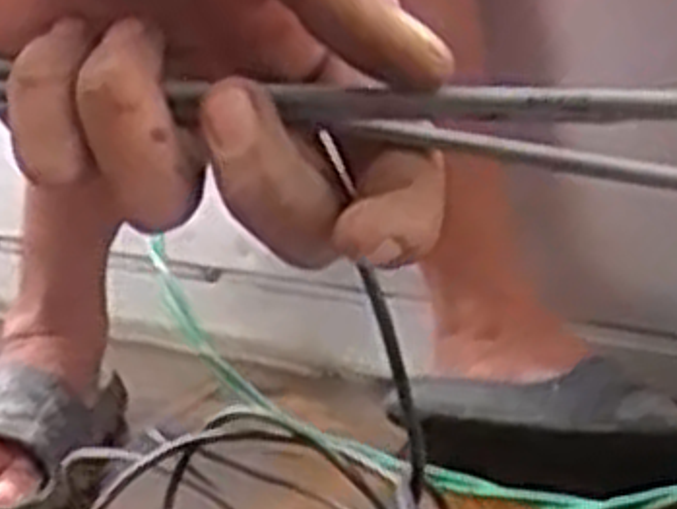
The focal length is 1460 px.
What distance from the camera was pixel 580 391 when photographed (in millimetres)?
1007

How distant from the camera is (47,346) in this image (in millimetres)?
1038

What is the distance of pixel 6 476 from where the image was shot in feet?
3.079

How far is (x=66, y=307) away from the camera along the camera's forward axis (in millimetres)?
1035

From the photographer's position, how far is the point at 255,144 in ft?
0.909

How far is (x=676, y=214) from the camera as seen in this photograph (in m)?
1.119

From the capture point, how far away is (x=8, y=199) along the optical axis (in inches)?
52.15

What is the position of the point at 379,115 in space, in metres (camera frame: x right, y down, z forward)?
(0.008, -0.027, 0.286)

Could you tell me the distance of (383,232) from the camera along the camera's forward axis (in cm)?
26.5

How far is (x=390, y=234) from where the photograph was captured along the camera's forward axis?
0.266 m

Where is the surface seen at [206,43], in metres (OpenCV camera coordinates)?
(-0.028, -0.045, 0.310)
